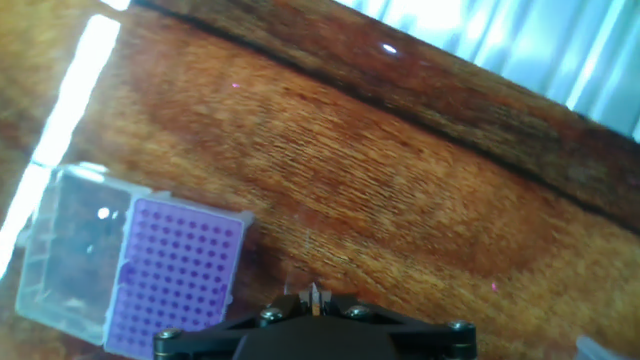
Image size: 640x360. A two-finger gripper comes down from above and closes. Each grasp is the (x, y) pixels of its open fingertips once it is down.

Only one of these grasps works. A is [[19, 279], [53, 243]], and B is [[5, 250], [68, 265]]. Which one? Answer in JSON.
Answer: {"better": "B", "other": "slips"}

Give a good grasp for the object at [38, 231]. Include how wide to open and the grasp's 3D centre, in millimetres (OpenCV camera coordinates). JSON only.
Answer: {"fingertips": [[19, 256], [53, 264]], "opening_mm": 30, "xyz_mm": [-240, 71, 380]}

